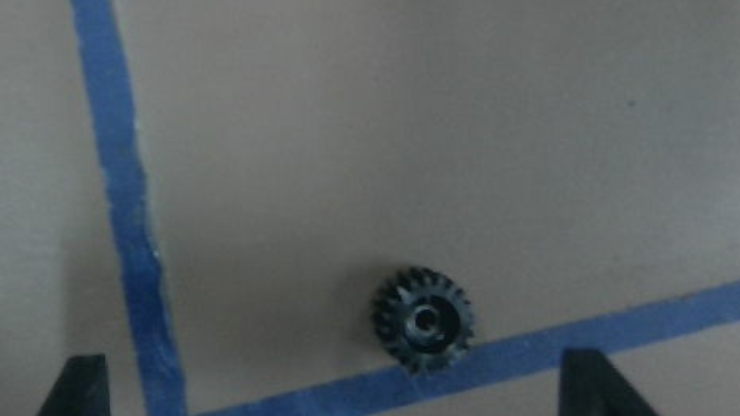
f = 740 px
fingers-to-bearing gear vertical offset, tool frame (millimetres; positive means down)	-9
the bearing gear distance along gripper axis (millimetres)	11
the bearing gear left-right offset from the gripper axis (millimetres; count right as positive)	+22
